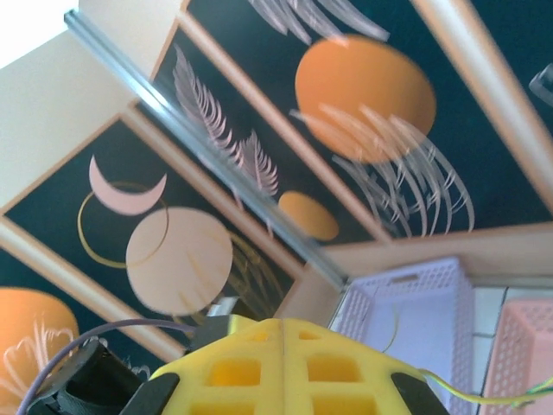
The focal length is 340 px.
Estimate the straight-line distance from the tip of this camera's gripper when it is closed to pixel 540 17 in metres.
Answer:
0.43

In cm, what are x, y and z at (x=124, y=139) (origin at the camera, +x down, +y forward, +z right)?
(-16.3, 77.4, -34.5)

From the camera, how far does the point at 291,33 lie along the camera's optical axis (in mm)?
503

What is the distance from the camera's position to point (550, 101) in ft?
1.28

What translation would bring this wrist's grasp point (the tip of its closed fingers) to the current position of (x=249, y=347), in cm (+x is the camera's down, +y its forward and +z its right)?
(-0.5, -1.9, -0.8)

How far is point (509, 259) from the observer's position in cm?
61.1

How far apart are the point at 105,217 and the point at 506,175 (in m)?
0.74

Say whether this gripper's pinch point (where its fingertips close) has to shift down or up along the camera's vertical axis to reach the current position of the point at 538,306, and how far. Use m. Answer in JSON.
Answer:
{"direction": "down", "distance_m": 0.099}

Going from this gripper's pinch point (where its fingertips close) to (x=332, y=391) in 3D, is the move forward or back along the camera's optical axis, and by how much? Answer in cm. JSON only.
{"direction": "back", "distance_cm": 3.5}

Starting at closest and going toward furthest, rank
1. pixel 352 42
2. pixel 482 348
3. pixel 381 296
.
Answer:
pixel 352 42 → pixel 482 348 → pixel 381 296

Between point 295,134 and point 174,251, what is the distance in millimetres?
390

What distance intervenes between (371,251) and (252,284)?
314 mm

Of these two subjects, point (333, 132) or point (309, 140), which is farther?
point (309, 140)

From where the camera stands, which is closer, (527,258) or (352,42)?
(352,42)

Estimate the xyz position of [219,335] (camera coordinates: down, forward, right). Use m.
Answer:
(0.092, 0.252, -0.042)

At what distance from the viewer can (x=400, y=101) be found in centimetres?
49.3

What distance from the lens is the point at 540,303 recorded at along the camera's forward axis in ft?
1.54

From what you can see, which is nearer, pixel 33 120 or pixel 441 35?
pixel 441 35

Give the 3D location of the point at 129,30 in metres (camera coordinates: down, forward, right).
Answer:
(-0.372, 0.697, -0.303)

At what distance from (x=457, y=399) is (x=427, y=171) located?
35.7 centimetres

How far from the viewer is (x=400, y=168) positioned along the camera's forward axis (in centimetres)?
58.9

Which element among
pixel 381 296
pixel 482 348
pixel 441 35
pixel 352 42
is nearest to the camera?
pixel 441 35

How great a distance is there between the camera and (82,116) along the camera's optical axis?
73.5cm

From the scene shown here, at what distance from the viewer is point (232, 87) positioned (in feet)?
2.18

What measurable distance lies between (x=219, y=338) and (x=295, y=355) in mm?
197

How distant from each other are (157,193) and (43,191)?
0.732 feet

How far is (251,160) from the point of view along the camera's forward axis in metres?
0.82
